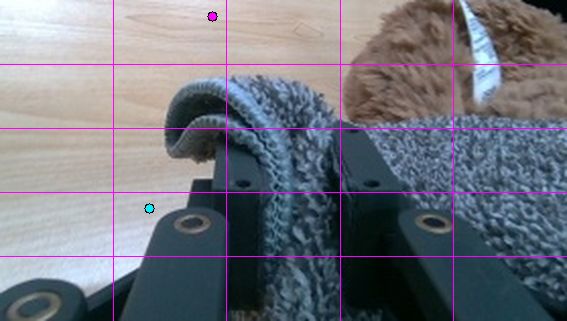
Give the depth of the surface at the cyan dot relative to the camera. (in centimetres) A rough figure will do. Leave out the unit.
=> 18
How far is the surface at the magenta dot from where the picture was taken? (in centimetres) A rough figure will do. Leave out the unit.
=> 28
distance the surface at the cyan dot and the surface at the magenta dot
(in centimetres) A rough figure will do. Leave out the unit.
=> 15
